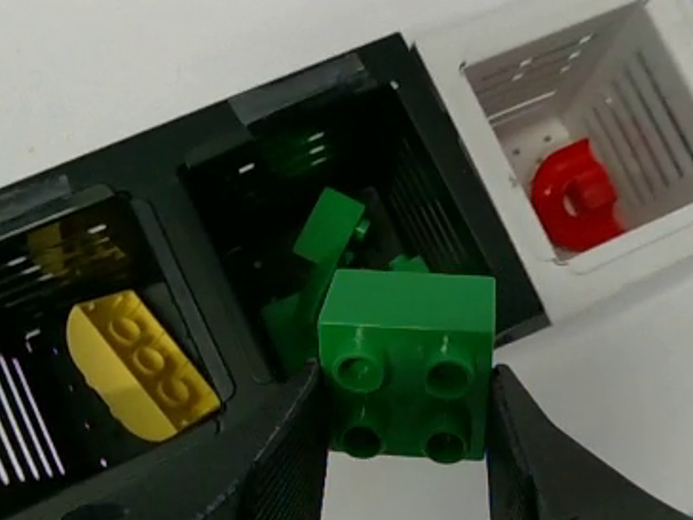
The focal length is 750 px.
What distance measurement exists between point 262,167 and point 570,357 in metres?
0.187

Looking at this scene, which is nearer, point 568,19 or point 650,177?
point 568,19

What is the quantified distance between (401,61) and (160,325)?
0.503 ft

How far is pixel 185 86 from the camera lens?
38.7 cm

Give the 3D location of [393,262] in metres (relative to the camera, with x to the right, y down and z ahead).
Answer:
(0.022, 0.001, 0.331)

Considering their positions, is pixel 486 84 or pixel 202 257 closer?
pixel 202 257

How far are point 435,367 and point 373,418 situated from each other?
0.051 ft

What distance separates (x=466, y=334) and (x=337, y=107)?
0.140 metres

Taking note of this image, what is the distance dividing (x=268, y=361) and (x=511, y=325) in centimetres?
7.7

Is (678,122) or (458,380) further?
(678,122)

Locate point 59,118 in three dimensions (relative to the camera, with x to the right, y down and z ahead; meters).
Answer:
(-0.138, -0.068, 0.382)

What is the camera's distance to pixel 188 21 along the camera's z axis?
1.298 feet

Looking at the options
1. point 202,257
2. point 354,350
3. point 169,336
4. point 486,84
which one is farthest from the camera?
point 169,336

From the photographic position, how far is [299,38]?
395 millimetres

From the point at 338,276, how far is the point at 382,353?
2.1 cm

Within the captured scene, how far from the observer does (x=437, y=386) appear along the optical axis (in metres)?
0.133

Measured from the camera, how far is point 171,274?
233 mm

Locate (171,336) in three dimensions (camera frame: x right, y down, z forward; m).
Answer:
(-0.074, 0.033, 0.327)

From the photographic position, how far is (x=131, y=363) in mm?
304

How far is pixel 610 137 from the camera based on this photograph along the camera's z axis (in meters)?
0.322

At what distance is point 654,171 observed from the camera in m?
0.297

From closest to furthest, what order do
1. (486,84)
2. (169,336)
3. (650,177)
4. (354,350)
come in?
1. (354,350)
2. (486,84)
3. (650,177)
4. (169,336)

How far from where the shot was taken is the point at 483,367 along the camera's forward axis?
132 millimetres
